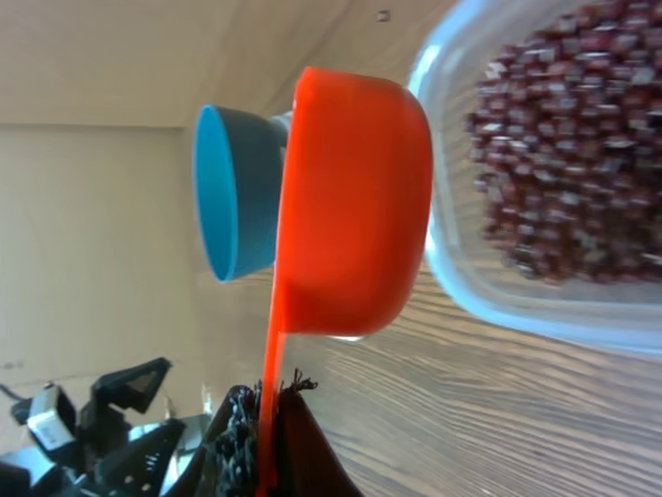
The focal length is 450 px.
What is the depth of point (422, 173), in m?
0.090
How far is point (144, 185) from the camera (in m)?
1.152
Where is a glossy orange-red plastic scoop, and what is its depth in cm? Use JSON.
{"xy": [357, 171], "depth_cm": 8.8}
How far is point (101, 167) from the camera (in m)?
1.112
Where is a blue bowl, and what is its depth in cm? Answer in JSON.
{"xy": [239, 156], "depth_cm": 35.3}
